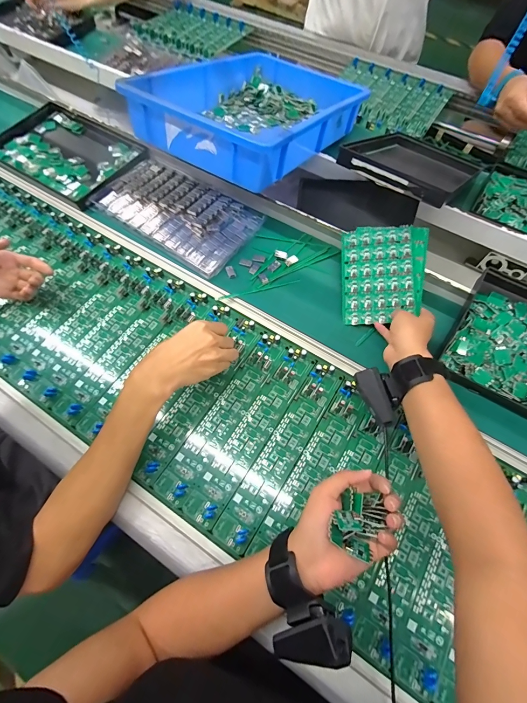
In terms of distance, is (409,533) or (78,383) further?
(78,383)

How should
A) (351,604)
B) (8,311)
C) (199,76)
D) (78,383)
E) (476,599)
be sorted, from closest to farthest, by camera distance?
(476,599) < (351,604) < (78,383) < (8,311) < (199,76)

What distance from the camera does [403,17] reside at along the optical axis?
0.834m

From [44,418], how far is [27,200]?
0.455m

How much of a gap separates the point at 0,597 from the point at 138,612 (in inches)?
5.28

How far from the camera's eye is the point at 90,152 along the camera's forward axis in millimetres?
676

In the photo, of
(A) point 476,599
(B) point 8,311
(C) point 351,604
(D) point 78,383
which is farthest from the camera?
(B) point 8,311

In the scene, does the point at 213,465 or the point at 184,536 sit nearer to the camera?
the point at 184,536

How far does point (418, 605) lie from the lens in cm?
36.8

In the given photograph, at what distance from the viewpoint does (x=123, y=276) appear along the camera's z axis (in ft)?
1.773

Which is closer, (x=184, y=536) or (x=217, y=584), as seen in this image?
(x=217, y=584)

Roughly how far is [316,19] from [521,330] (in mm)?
1066

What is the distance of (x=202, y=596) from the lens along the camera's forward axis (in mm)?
322

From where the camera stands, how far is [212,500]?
0.410 m

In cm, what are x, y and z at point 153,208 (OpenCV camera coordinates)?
(-20.7, -27.0, 59.9)

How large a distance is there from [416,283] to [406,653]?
0.469 meters

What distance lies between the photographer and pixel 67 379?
0.479 metres

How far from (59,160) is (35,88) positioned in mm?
223

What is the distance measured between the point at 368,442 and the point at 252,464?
0.538 ft

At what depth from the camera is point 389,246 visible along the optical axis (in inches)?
20.26

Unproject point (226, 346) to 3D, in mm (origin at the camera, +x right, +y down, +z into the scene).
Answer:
(-50, -6, 424)

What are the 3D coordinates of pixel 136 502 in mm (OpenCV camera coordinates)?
(-162, 192, 403)

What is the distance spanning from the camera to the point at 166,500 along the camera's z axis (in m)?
0.410
